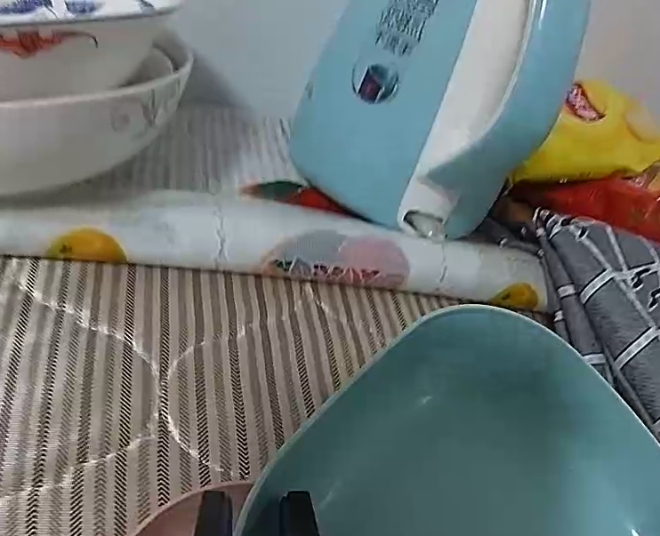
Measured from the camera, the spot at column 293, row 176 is 36.5 cm away.
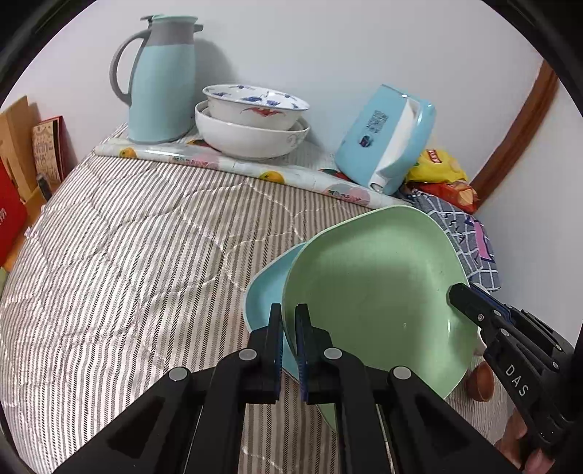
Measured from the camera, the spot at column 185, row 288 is 20.7 cm away.
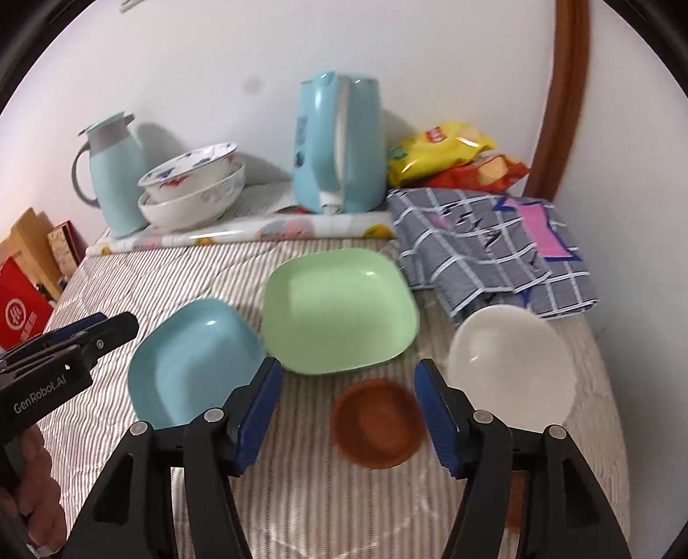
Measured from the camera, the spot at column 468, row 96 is 37.4 cm away.
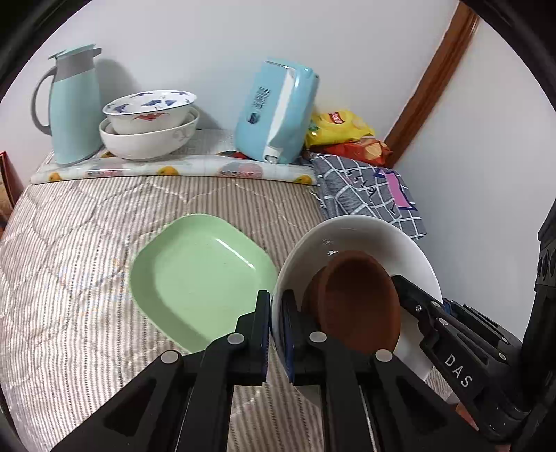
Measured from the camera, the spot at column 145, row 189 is 29.0 cm away.
